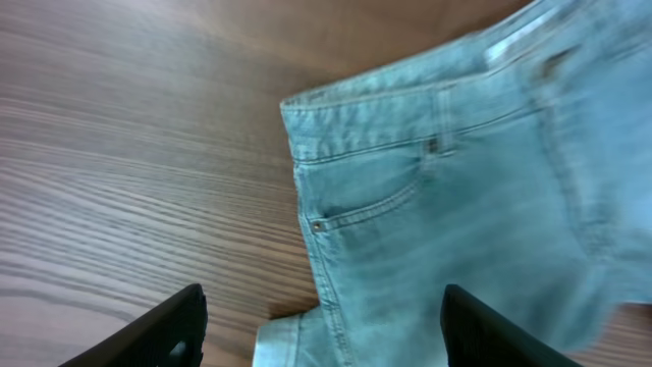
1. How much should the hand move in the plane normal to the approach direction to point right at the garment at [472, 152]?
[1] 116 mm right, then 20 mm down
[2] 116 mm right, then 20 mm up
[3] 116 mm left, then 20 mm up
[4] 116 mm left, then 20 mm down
1
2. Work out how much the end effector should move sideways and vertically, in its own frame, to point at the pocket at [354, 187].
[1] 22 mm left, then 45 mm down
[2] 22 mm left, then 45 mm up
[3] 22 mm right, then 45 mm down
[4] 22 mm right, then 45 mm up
3
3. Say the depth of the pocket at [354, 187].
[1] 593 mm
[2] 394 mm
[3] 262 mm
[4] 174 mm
3
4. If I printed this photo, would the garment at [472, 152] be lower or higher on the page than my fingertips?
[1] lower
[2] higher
2
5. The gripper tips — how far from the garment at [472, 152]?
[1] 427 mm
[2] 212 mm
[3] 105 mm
2
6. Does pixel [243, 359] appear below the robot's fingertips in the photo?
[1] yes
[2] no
1
